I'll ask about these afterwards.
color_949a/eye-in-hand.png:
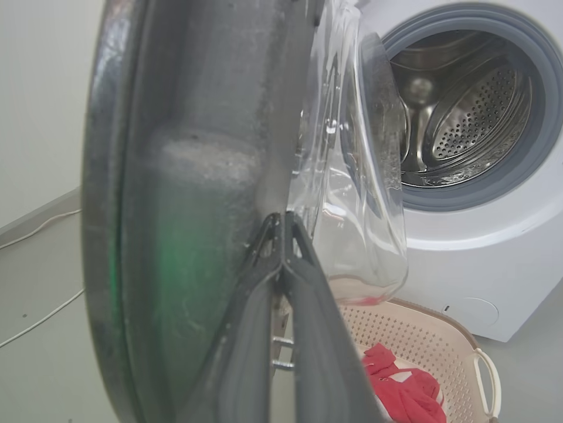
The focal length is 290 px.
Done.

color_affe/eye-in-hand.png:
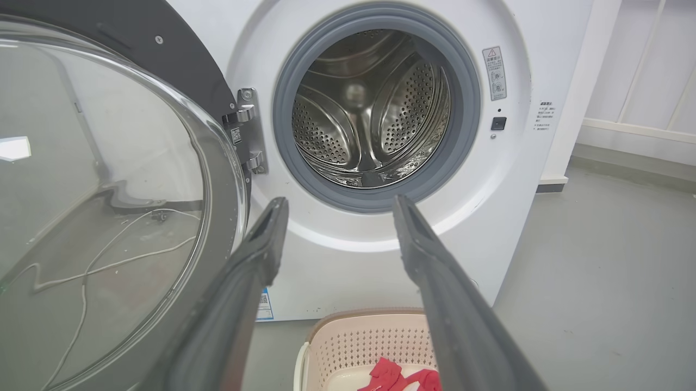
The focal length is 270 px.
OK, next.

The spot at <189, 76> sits 29.6 cm from the camera.
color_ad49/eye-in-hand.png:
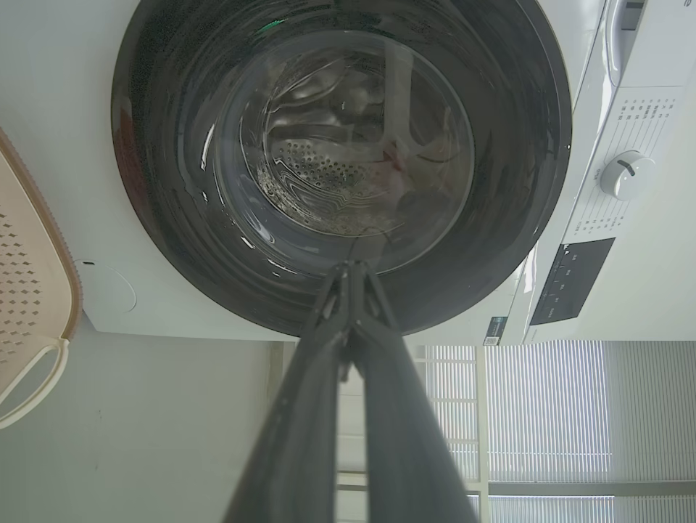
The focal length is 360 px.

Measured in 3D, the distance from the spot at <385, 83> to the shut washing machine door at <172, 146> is 25.2 cm.
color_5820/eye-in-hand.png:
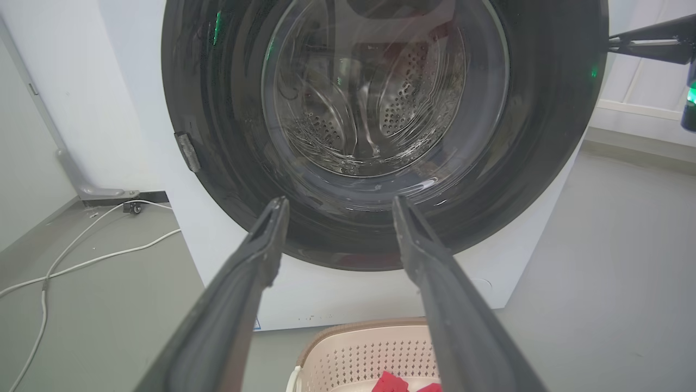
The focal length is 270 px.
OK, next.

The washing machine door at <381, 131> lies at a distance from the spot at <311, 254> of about 21.7 cm.
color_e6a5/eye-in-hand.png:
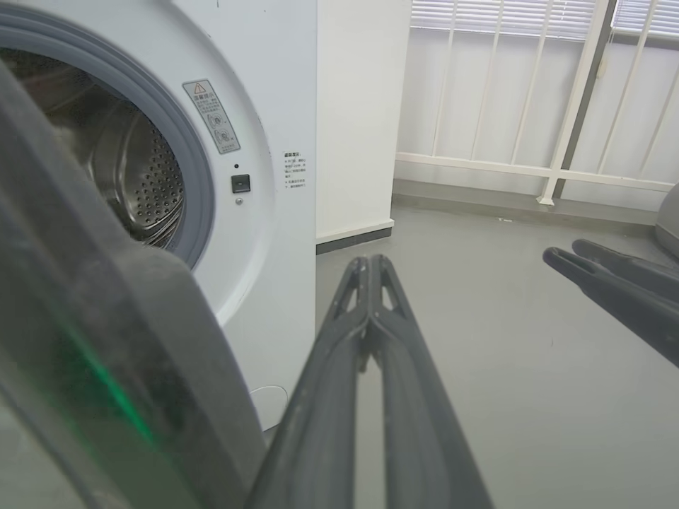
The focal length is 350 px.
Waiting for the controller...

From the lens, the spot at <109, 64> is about 33.3 cm away.
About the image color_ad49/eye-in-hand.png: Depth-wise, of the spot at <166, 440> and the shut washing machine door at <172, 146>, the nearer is the shut washing machine door at <172, 146>.
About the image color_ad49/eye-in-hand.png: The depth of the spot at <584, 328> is 58.8 cm.
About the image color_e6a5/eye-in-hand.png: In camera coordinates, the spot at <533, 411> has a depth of 71.2 cm.
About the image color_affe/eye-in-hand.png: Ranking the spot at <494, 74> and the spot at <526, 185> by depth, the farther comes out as the spot at <526, 185>.
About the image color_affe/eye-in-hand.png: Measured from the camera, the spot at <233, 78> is 40.0 cm away.
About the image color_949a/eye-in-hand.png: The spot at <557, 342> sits 68.3 cm from the camera.
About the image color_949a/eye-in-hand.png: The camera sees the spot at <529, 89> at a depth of 42.3 cm.
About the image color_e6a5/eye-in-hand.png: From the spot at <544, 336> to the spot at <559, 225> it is 97.5 cm.
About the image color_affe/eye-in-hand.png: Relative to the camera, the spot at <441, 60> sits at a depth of 41.3 cm.
